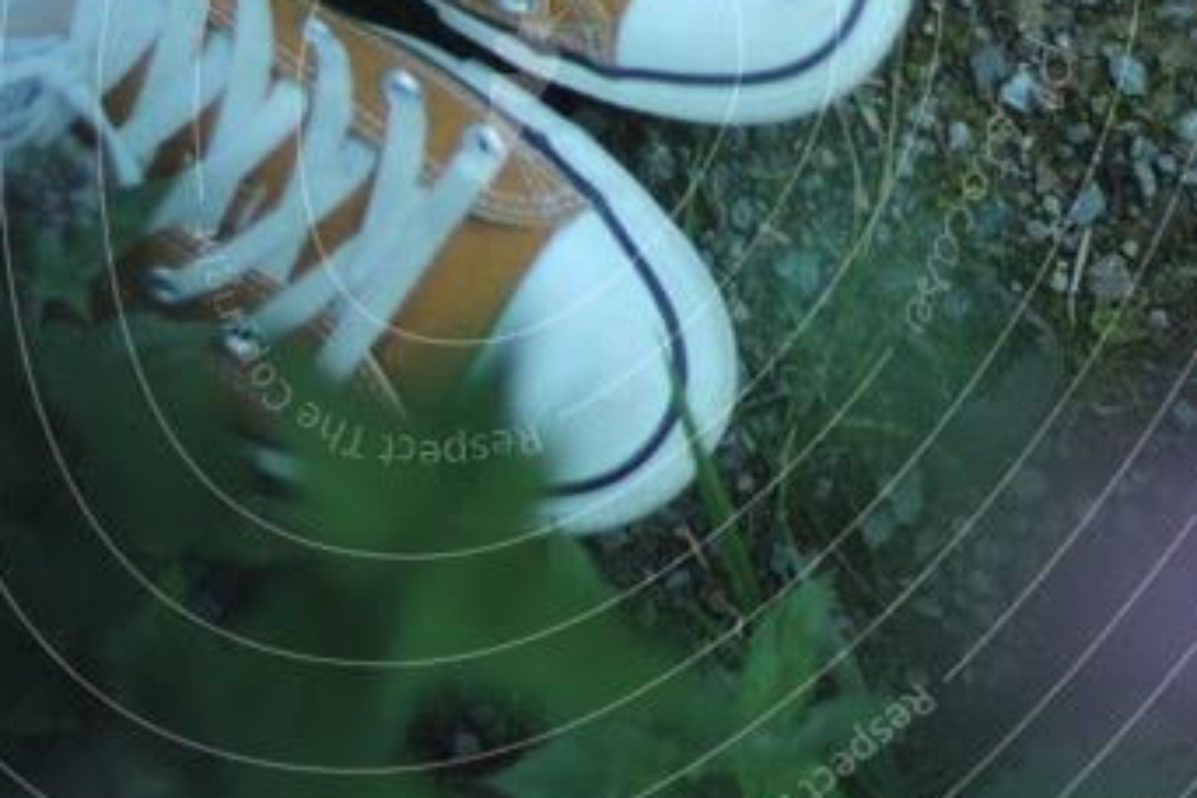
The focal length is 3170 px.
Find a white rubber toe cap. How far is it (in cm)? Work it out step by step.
Position in the image: (610, 341)
Opposite edges: (565, 120), (638, 516)
Apparent span = sqrt((638 - 565)^2 + (516 - 120)^2) = 403 px
Physical span: about 9.0 cm
Distance from the camera = focal length * physical span / apparent span = 3170 * 9.0 / 403 = 70.8 cm
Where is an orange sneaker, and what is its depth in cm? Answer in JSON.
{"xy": [369, 208], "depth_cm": 70.8}
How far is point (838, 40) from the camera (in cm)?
71.3
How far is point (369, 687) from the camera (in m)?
0.701
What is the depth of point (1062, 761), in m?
0.706
